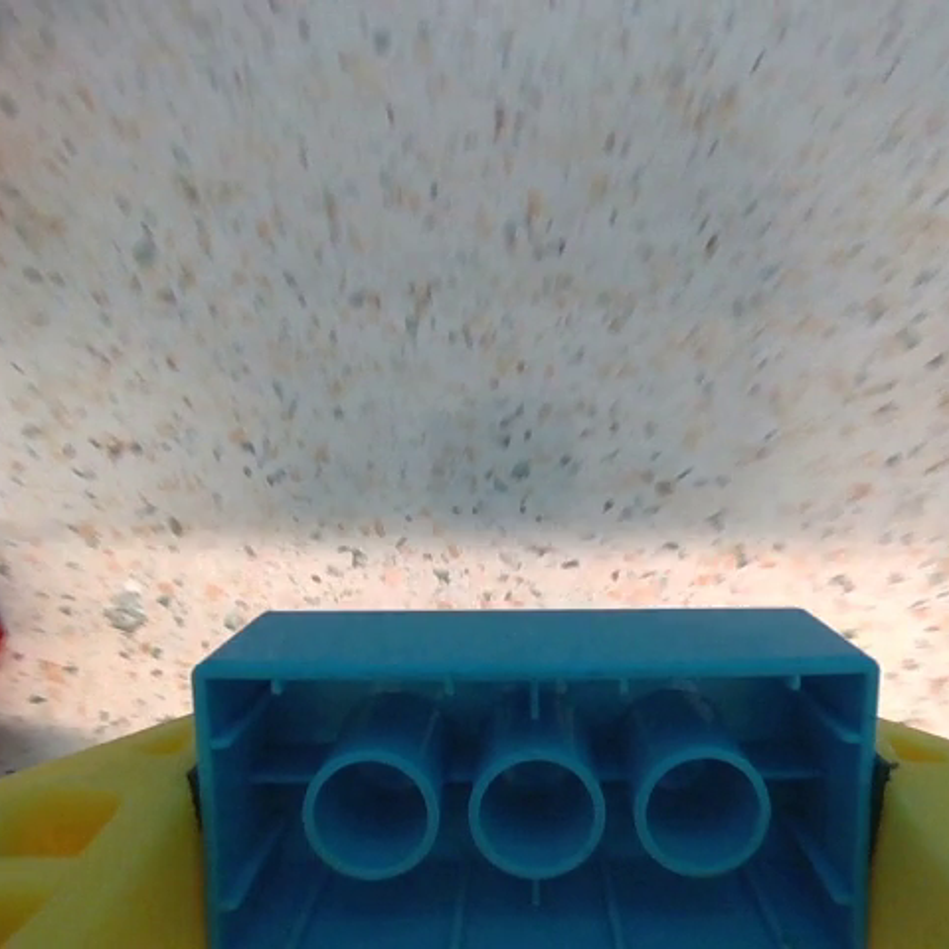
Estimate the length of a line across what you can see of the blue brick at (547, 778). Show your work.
Real size ~ 6.4 cm
Endpoints: (200, 778), (870, 778)
Size in the image = 870 - 200 = 670 px
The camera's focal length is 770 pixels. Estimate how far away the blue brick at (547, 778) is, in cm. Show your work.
Depth = focal length * real size / size in the image = 770 * 6.4 / 670 = 7.4 cm
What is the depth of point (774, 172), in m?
0.155
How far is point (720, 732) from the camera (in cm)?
7.7
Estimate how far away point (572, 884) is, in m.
0.084
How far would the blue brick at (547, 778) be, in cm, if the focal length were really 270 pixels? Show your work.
Depth = focal length * real size / size in the image = 270 * 6.4 / 670 = 2.6 cm
